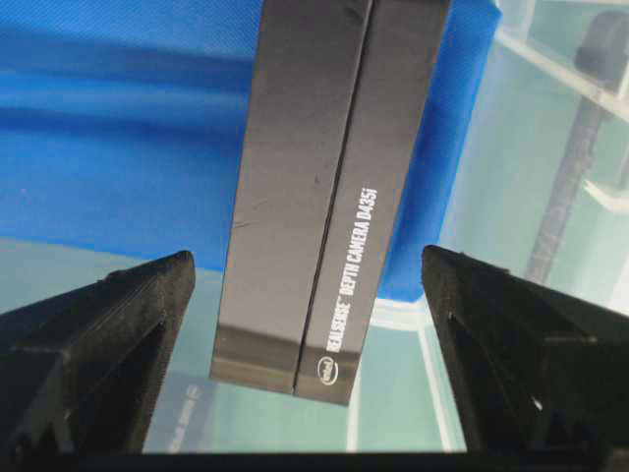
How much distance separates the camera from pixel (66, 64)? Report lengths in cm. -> 26.0
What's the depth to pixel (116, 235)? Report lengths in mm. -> 295
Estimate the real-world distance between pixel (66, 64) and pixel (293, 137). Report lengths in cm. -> 12.4
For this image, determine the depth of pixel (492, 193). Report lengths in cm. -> 25.7
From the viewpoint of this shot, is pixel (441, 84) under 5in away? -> nope
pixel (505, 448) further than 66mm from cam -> yep
